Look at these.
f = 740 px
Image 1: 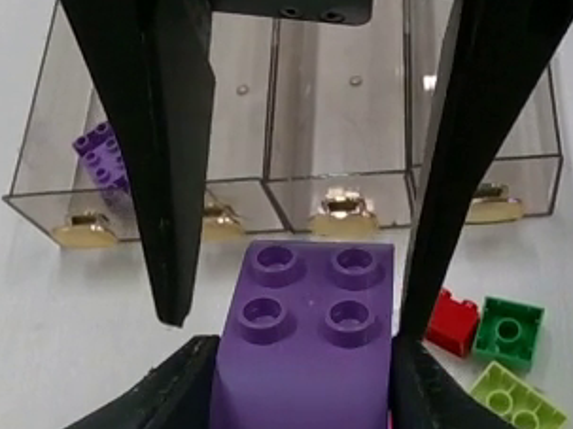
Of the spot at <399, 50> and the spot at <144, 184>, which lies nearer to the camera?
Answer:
The spot at <144, 184>.
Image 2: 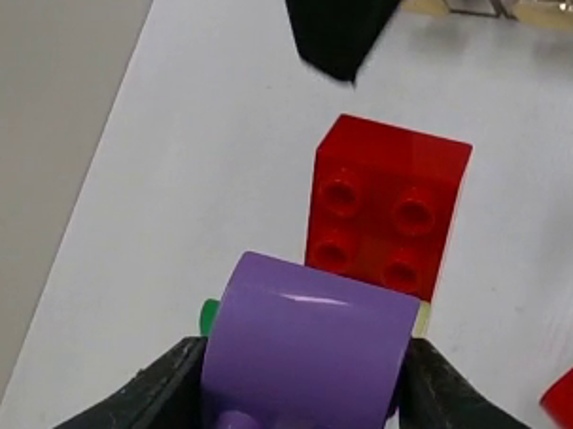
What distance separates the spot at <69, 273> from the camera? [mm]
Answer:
574 millimetres.
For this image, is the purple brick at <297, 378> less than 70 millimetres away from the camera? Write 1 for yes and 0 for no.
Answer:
0
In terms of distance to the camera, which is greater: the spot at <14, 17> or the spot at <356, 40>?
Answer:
The spot at <14, 17>.
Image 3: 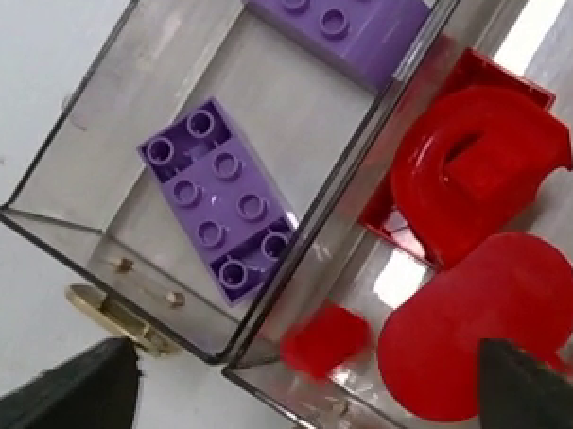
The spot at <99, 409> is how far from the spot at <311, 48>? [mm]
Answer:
160 millimetres.
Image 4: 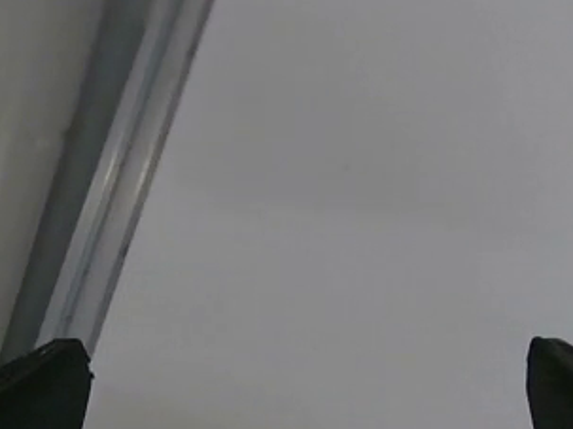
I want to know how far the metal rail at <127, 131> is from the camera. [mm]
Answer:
459 millimetres.
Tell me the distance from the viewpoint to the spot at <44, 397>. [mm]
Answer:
131 millimetres.
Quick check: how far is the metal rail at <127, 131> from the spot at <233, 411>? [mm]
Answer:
187 millimetres.
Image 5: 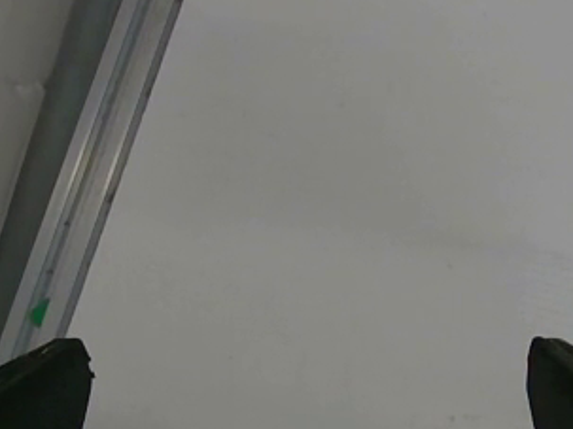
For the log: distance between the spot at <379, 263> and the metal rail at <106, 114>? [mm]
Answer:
184 millimetres.
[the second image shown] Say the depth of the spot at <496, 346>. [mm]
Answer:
387 millimetres.
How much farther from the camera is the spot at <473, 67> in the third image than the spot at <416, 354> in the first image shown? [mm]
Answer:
99 millimetres.
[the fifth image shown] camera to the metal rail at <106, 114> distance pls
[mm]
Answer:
433 millimetres.
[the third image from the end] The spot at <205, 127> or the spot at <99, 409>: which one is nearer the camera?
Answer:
The spot at <99, 409>.
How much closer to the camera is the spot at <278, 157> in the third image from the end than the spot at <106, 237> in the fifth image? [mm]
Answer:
129 millimetres.
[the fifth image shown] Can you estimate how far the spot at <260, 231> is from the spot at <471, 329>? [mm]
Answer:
115 millimetres.
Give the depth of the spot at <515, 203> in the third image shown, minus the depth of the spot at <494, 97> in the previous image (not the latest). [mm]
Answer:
-167 millimetres.
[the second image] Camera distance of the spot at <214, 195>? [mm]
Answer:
519 millimetres.
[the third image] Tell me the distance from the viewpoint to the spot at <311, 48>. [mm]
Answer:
254 millimetres.
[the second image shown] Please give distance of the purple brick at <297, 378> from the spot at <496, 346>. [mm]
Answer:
294 millimetres.
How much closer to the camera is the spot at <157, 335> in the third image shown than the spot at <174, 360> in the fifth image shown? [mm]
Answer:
147 millimetres.
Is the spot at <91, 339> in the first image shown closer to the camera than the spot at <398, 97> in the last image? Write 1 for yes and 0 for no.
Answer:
0
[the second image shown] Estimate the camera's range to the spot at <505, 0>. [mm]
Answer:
418 millimetres.
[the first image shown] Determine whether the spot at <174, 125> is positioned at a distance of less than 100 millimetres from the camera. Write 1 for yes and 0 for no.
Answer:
0
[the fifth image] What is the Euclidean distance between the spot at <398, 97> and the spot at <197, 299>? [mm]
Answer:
143 millimetres.
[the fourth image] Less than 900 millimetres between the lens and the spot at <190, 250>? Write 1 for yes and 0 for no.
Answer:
1
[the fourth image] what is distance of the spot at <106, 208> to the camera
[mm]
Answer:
440 millimetres.
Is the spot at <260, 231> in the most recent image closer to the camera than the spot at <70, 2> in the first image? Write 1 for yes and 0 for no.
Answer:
0
